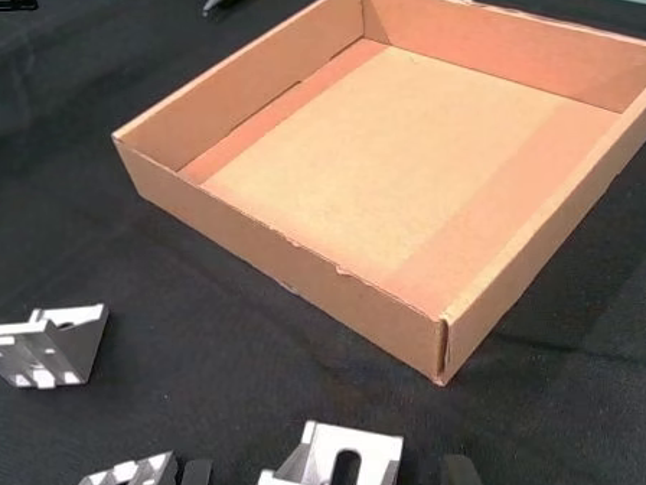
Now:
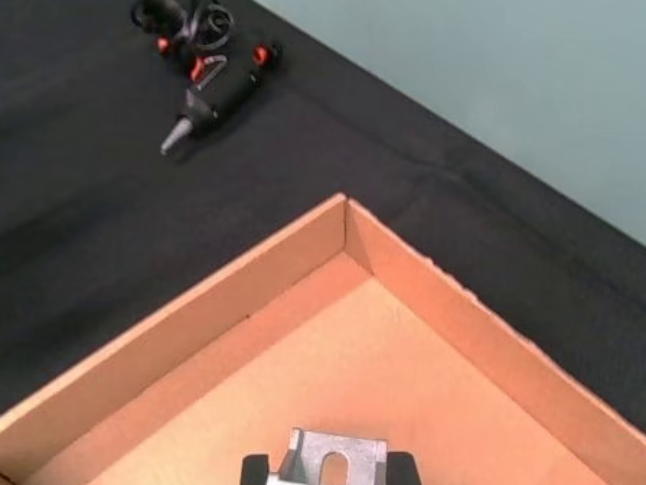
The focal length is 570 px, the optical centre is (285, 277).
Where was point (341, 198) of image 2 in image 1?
out of view
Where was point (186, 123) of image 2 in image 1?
out of view
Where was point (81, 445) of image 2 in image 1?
[191, 166]
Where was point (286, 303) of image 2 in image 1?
[327, 71]
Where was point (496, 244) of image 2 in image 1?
hidden
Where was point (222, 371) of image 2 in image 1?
[289, 111]
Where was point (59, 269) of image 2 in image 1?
[141, 90]
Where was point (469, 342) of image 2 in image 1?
[474, 51]
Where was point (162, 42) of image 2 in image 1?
out of view
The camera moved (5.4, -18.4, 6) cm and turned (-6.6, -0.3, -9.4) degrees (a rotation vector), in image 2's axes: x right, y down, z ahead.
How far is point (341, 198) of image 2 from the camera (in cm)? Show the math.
In image 1: out of view, so can't triangulate
Depth ≈ 28.1 cm
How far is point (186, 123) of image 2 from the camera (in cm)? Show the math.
In image 1: out of view, so can't triangulate
Depth ≈ 36.0 cm
